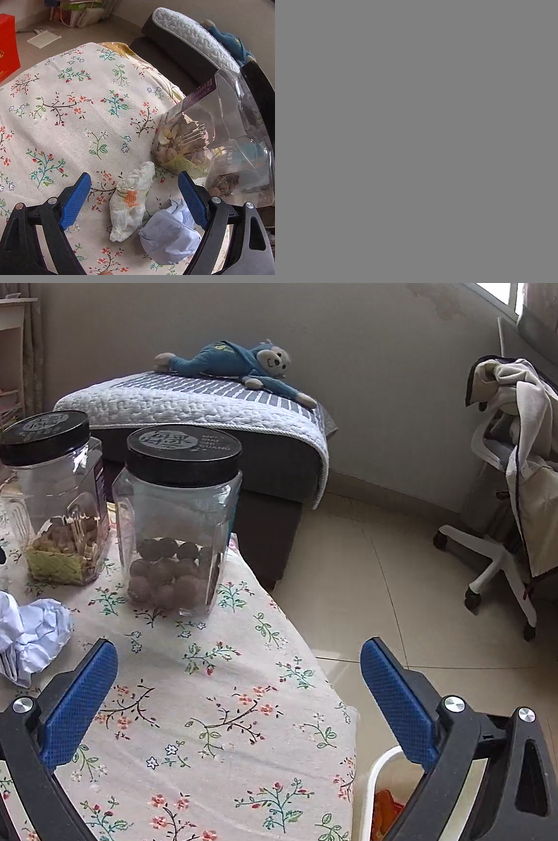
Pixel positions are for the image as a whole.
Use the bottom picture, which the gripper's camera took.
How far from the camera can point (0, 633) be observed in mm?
141

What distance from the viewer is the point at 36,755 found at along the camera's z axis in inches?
1.58

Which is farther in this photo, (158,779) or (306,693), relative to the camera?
(306,693)

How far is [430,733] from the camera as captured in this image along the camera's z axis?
0.213ft

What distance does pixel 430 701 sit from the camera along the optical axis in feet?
0.25

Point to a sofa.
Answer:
(240, 436)

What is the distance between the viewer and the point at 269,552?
0.61m

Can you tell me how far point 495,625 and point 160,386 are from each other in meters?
1.17

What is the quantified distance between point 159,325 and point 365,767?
1.34m

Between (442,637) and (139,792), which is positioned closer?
(139,792)

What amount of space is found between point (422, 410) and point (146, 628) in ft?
3.74

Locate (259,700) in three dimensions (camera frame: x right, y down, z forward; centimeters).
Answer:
(-1.4, 11.5, 23.1)

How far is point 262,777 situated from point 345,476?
109.3cm

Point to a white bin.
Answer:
(384, 801)

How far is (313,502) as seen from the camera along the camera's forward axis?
20.80 inches

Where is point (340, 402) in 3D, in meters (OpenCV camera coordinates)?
(0.231, -0.557, 0.940)

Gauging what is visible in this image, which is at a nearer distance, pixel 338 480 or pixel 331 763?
pixel 331 763

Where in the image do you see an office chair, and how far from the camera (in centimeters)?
(498, 556), 90.3 centimeters

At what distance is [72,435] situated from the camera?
0.599ft

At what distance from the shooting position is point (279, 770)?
18.8cm
